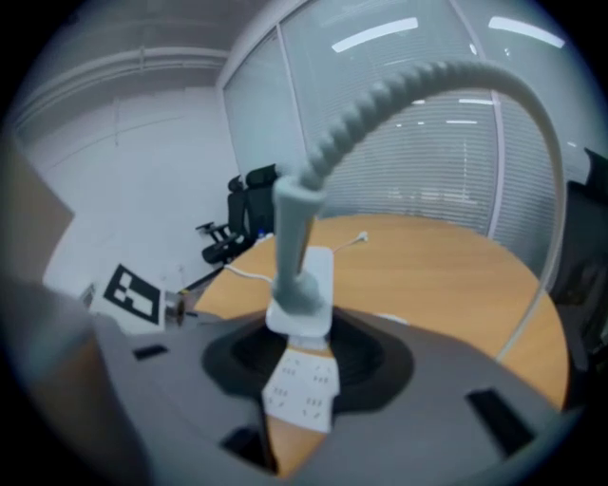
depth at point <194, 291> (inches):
56.3
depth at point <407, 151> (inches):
20.8
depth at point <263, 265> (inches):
17.6
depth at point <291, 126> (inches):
34.2
